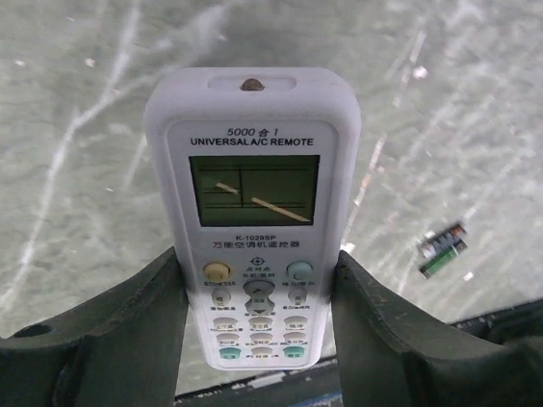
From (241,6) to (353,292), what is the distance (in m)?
0.123

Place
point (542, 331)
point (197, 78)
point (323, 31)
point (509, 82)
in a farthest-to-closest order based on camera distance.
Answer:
point (542, 331)
point (509, 82)
point (323, 31)
point (197, 78)

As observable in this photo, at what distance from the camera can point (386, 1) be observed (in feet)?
0.629

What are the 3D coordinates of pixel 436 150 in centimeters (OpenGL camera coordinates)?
(10.7, 3.4, -26.7)

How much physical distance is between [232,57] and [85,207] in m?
0.095

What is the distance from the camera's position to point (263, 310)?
0.140 metres

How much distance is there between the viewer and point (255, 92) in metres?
0.088

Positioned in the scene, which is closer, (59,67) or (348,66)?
(59,67)

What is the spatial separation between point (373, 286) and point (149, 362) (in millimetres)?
58

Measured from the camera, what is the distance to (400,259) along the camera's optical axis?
12.77 inches

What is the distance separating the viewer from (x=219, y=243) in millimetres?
117

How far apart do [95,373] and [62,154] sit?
127 mm

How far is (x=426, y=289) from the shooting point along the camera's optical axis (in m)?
0.370

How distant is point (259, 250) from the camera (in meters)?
0.119

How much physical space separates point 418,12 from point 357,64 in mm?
39

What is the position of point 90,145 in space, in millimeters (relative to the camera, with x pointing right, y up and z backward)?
(-76, 24, -175)

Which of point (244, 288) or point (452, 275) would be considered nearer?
point (244, 288)

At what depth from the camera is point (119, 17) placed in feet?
0.502

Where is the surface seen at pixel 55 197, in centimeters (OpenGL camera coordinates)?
(-9.4, 0.2, -18.3)

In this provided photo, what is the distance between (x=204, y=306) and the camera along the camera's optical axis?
0.454ft

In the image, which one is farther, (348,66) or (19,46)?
(348,66)

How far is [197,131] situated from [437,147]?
0.702 feet

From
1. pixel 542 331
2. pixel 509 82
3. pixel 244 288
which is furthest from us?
pixel 542 331
